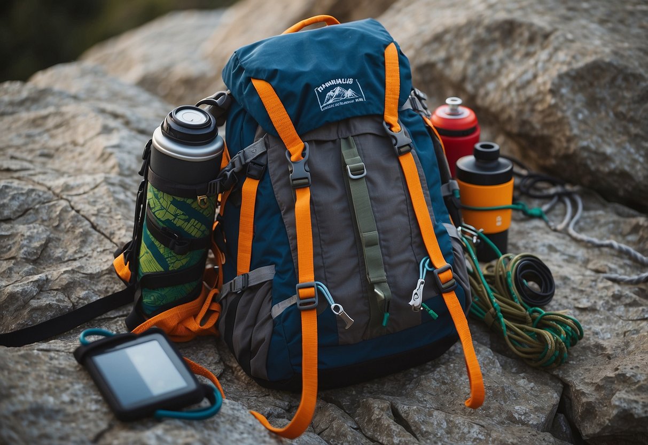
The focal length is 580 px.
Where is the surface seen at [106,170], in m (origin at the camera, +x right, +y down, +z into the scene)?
(-1.42, -0.34, 3.80)

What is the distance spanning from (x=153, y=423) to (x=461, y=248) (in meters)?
1.59

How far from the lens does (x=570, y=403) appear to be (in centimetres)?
267

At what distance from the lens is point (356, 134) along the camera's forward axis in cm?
263

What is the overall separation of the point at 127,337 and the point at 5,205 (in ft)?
5.31

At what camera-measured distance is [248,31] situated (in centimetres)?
657

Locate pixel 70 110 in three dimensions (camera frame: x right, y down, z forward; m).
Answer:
(-1.94, -0.86, 4.46)

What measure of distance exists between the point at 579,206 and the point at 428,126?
5.06ft

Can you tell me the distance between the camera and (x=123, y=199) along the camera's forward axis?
11.6 feet

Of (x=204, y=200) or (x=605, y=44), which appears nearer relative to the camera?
(x=204, y=200)

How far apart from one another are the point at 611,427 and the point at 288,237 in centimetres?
156

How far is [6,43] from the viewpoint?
18688 mm

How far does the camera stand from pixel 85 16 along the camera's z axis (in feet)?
74.6

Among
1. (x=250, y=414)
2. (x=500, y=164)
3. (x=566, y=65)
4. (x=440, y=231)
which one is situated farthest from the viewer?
(x=566, y=65)

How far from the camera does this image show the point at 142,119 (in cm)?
457

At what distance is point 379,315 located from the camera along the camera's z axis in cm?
251

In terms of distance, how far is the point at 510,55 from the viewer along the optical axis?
168 inches

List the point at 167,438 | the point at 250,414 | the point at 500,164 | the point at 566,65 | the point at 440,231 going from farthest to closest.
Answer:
the point at 566,65, the point at 500,164, the point at 440,231, the point at 250,414, the point at 167,438

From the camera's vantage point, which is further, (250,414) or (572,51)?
(572,51)

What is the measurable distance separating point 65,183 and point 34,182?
0.18 m

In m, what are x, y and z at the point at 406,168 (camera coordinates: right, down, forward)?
(0.37, -0.25, 2.66)

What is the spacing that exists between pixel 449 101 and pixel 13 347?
2.57m
